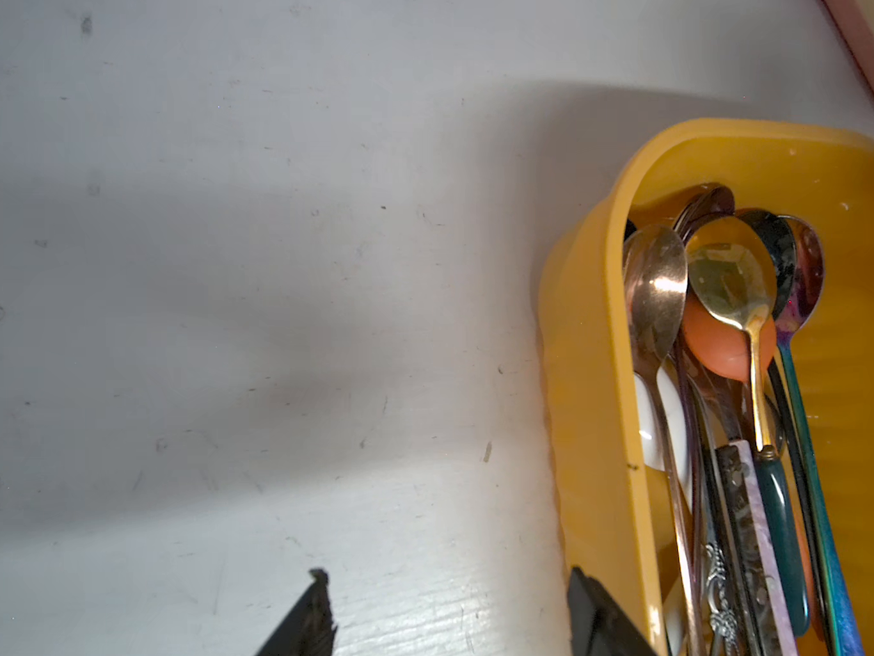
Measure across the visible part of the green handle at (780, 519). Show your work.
True span ≈ 8.4 cm
Opposite edges: (765, 447), (805, 632)
Span in pixels = √((805 - 765)² + (632 - 447)²) = 189 px
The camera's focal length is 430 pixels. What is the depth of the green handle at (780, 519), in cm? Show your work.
Depth = focal length × true span / span in pixels = 430 × 8.4 / 189 = 19.1 cm
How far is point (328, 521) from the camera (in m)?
0.157
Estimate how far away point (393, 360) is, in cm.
16.8
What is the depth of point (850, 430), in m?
0.202
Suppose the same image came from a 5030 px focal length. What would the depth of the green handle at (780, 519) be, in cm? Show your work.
Depth = focal length × true span / span in pixels = 5030 × 8.4 / 189 = 223.6 cm
